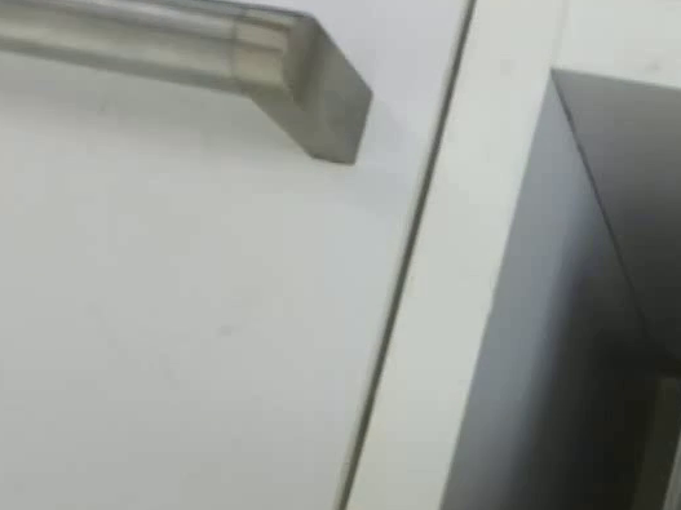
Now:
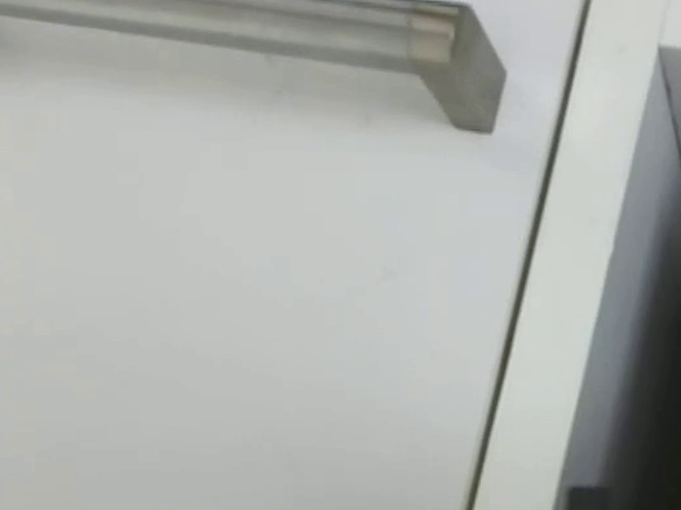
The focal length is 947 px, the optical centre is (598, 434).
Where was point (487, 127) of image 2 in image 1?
[348, 157]
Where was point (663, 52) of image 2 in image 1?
[557, 75]
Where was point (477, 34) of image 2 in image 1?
[326, 49]
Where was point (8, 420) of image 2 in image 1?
out of view
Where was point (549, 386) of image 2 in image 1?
[414, 470]
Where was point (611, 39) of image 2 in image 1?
[497, 57]
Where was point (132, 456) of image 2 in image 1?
out of view
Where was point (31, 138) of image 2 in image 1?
out of view
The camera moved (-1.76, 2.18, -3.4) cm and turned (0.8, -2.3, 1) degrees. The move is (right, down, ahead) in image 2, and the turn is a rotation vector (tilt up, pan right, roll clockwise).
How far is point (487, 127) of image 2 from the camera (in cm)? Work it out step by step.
In image 1: (348, 157)
Lens distortion: small
Without the rotation = (348, 157) rotated by (-0.8, 2.3, -1) degrees = (385, 178)
Disparity in x = 385 - 487 = -102 px
Pixels from centre = 385 - 598 = -213 px
Depth = (focal length · move right - pixels from centre · move ahead) / disparity = (947 · (-1.76) - (-213) · (-3.4)) / (-102) = (-1666.72 - 724.2) / (-102) = -2390.92 / (-102) = 23.4 cm
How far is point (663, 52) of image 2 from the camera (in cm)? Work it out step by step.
In image 1: (557, 75)
Lens distortion: small
Without the rotation = (557, 75) rotated by (-0.8, 2.3, -1) degrees = (589, 91)
Disparity in x = 589 - 663 = -74 px
Pixels from centre = 589 - 598 = -9 px
Depth = (focal length · move right - pixels from centre · move ahead) / disparity = (947 · (-1.76) - (-9) · (-3.4)) / (-74) = (-1666.72 - 30.6) / (-74) = -1697.32 / (-74) = 22.9 cm
